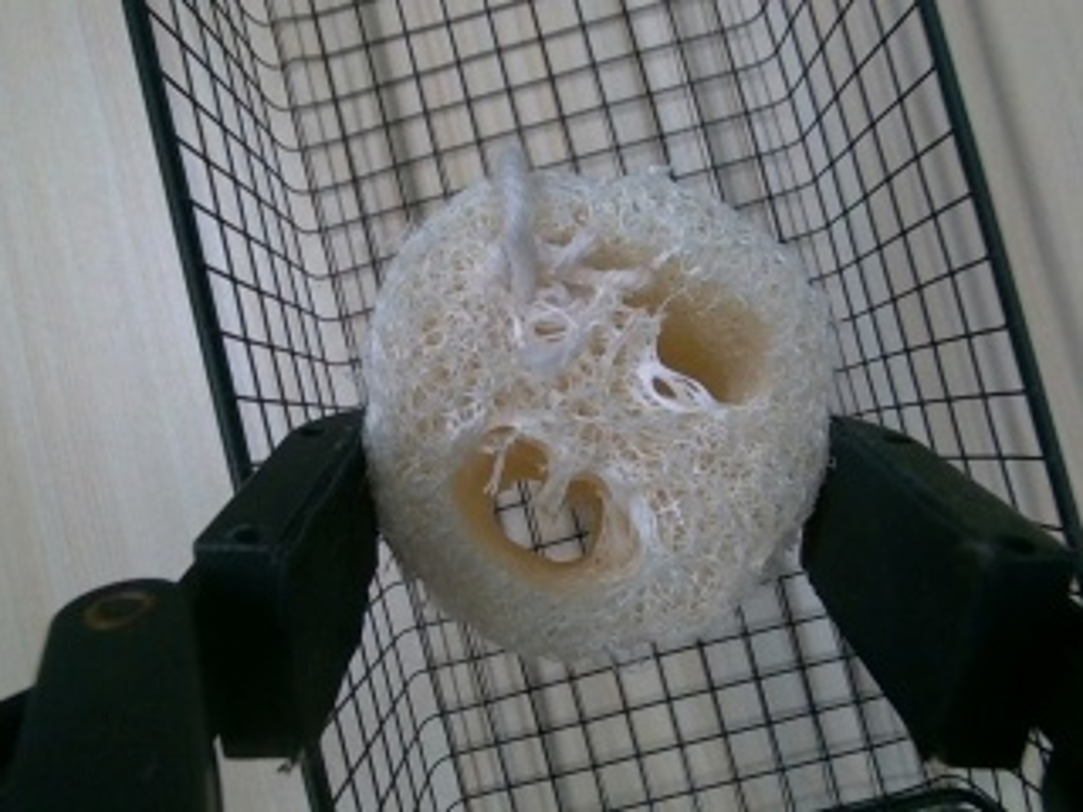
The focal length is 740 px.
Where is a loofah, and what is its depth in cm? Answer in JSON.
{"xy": [597, 360], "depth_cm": 8.4}
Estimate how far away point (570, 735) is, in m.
0.211
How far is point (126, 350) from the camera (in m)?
0.220
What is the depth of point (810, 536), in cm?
9.5
